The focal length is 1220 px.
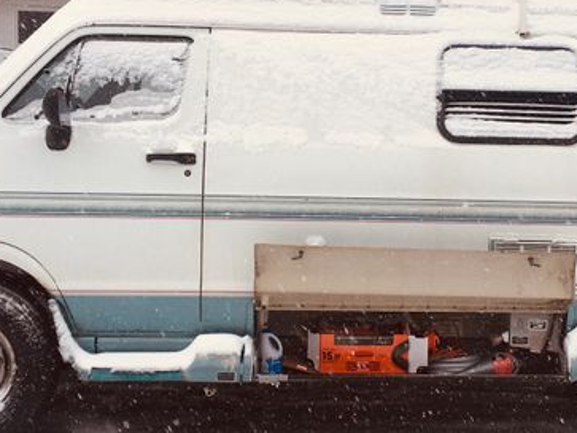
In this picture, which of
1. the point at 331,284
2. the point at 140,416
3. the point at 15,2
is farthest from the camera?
the point at 15,2

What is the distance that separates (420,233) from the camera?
20.3 ft

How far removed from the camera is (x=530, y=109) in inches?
244

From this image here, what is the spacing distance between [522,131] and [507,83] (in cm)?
26

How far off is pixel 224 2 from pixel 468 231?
174cm

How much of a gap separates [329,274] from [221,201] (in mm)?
668

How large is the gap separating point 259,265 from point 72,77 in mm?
1390

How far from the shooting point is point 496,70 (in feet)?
20.4

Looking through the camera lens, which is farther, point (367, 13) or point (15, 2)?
point (15, 2)

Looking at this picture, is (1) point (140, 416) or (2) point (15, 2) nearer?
(1) point (140, 416)

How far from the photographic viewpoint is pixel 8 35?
30.9 metres

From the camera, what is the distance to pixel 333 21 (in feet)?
20.8

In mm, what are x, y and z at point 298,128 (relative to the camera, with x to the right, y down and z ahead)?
(50, -451, 6221)

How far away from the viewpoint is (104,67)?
252 inches

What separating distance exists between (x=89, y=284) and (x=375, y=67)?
1827 mm

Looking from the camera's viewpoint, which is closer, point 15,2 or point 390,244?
point 390,244

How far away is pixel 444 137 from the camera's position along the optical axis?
6.19 m

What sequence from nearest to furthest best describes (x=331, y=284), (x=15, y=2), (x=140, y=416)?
(x=331, y=284), (x=140, y=416), (x=15, y=2)

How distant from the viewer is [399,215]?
6.19 meters

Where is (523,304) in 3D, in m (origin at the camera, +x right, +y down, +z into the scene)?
(1.21, 0.45, 6.18)

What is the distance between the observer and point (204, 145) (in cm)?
622

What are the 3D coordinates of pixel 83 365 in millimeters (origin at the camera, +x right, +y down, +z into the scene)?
(-1009, 735, 6191)

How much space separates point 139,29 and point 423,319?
212 cm
